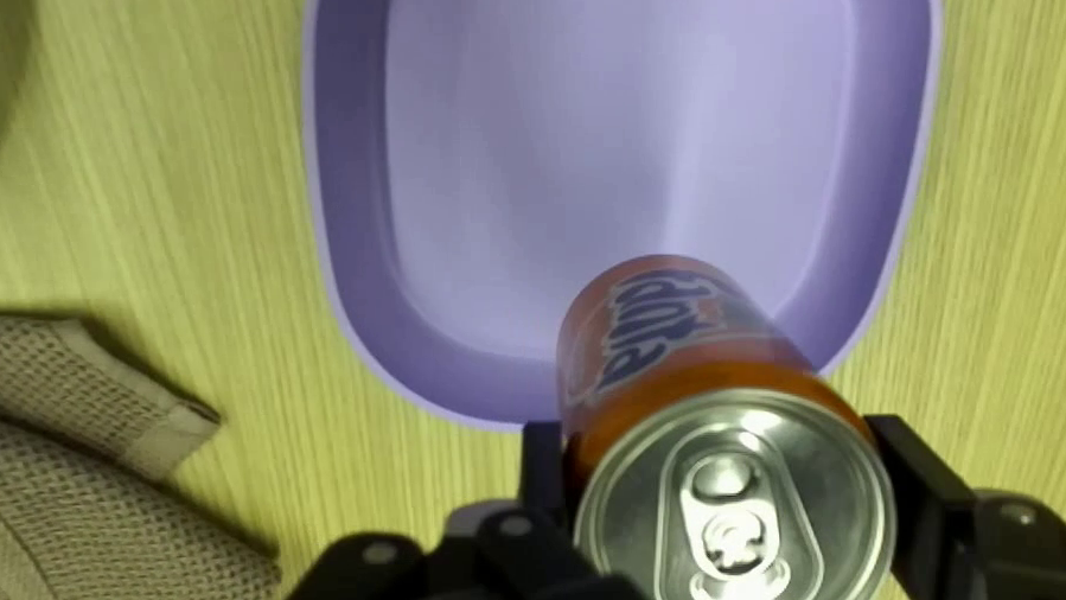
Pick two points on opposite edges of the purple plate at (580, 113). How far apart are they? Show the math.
True span: about 18.0 cm
Opposite edges: (311, 192), (912, 192)
Span in pixels = 912 - 311 = 601 px
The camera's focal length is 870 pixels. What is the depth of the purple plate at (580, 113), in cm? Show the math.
Distance = focal length * true span / span in pixels = 870 * 18.0 / 601 = 26.1 cm
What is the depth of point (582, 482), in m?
0.148
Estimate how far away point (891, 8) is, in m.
0.263
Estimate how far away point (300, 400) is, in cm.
32.1
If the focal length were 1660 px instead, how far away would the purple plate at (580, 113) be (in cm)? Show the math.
Distance = focal length * true span / span in pixels = 1660 * 18.0 / 601 = 49.7 cm
